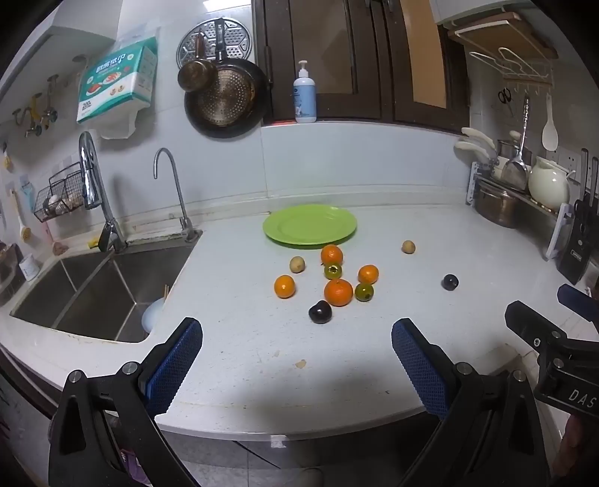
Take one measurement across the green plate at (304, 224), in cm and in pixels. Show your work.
True span ~ 21.6 cm
Opposite edges: (263, 224), (356, 224)
Span in pixels = 356 - 263 = 93 px
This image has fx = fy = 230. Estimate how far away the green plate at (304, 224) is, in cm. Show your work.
Depth = focal length * true span / span in pixels = 230 * 21.6 / 93 = 53.4 cm
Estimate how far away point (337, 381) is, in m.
0.220
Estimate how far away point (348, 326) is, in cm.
28.8
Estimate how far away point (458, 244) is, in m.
0.440
